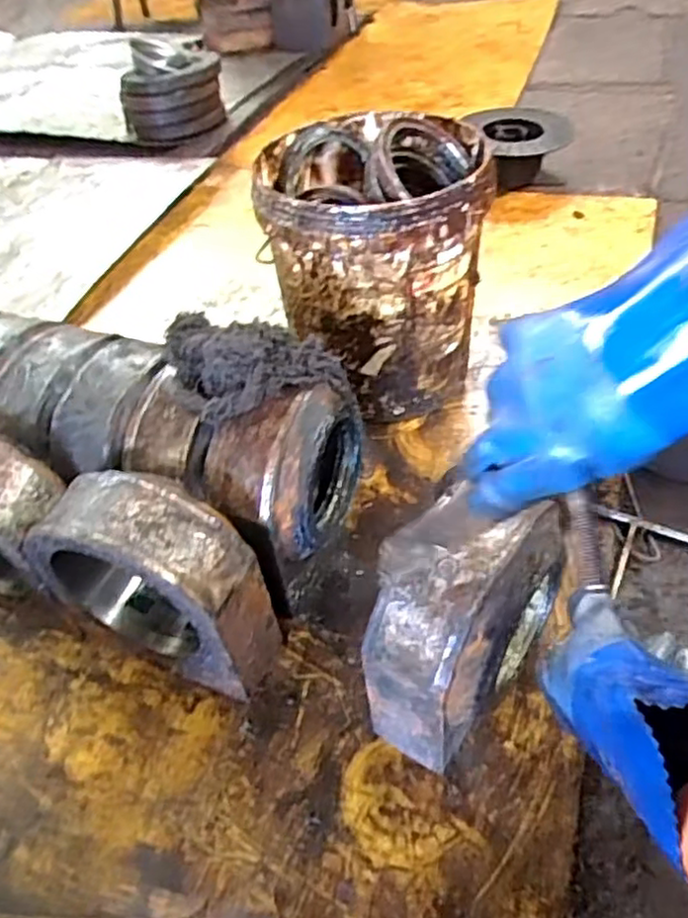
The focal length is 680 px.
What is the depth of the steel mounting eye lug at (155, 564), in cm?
70.6
